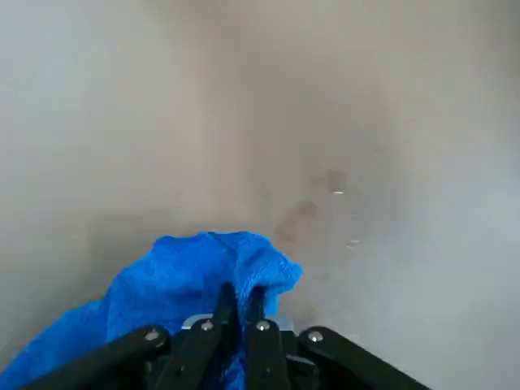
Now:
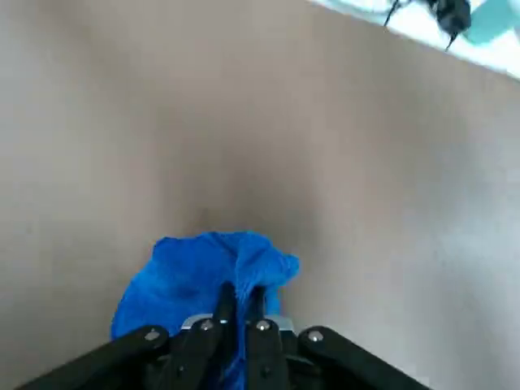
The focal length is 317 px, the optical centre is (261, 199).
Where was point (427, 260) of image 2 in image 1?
out of view
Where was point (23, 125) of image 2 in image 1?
[146, 87]
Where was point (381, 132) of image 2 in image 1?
[506, 74]
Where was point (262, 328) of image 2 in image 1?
on the gripper
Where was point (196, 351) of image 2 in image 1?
on the gripper
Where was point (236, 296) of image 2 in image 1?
on the gripper
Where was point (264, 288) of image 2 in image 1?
on the gripper
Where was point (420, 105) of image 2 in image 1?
out of view
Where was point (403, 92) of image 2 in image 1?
out of view
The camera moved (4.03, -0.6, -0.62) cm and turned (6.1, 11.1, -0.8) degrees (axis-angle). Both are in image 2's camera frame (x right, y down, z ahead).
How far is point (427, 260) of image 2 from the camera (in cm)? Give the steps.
In image 1: out of view, so can't triangulate
Estimated depth ~ 35.0 cm
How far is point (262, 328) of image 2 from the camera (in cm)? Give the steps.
In image 1: it moves with the camera, so can't triangulate
Estimated depth ~ 10.6 cm
